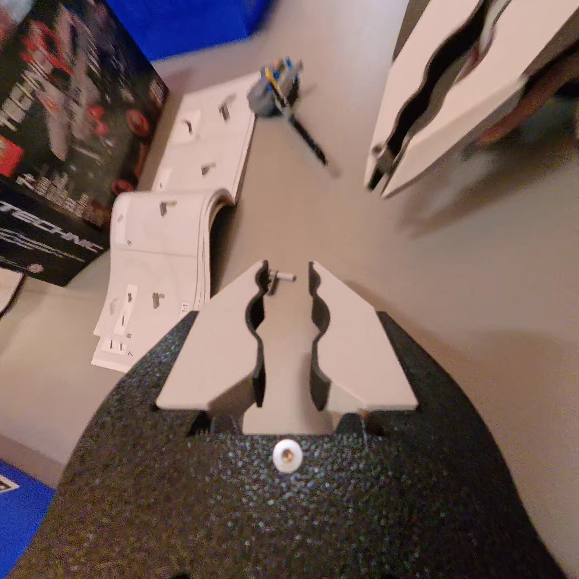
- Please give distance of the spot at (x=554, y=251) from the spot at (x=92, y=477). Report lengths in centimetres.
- ~24.7 cm
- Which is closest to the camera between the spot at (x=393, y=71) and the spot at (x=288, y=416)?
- the spot at (x=393, y=71)
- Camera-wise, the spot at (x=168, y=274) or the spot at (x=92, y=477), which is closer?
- the spot at (x=92, y=477)
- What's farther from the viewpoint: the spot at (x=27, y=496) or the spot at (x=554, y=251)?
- the spot at (x=27, y=496)
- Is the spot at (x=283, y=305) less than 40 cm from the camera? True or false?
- true
